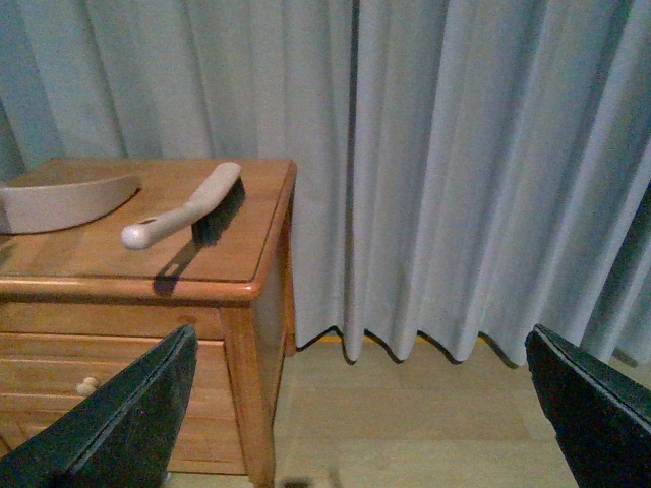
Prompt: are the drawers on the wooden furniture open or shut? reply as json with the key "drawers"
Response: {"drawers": "shut"}

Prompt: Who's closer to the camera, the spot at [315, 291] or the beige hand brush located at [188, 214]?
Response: The beige hand brush located at [188, 214]

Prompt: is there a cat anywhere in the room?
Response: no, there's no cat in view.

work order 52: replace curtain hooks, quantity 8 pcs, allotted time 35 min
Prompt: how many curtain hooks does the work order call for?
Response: it calls for 8 pcs.

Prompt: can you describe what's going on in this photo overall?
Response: a wooden cabinet with drawers stands on the left, with a pale-handled brush with dark bristles and a curved light grey object on top. a long grey-blue curtain hangs behind it above a beige floor. two dark, textured gripper fingers poke in from the lower left and right.

